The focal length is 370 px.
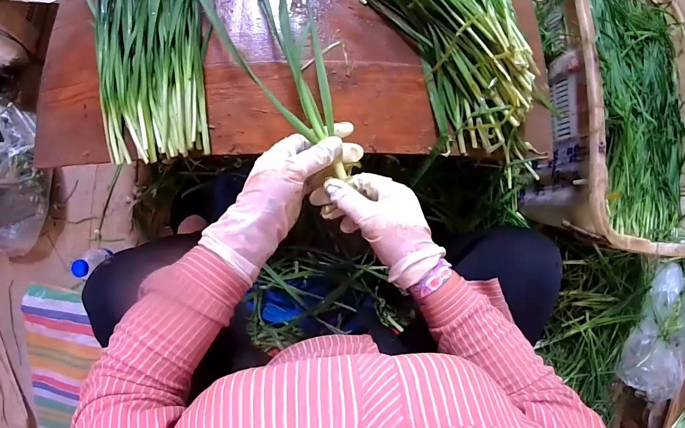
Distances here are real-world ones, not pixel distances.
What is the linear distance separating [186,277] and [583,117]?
64.6cm

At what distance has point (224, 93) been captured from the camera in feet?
1.395

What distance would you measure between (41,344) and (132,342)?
2.628 feet

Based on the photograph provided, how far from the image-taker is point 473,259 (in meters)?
0.416

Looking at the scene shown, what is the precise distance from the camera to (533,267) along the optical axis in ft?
1.218

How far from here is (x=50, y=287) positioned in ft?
2.234

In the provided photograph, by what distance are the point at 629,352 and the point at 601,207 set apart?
73.0cm

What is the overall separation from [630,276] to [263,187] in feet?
3.464

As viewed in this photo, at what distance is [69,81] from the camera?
0.403 metres

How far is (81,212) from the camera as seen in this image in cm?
73.1

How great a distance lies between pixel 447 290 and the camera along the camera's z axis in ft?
1.065

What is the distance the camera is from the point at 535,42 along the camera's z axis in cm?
45.9

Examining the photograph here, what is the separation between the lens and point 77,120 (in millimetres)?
404

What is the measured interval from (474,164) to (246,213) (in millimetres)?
582

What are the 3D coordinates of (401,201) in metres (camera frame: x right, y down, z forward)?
(0.057, -0.012, 0.353)

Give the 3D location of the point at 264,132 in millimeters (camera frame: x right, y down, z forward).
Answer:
(-95, -100, 433)

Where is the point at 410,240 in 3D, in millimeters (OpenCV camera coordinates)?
(61, 24, 327)
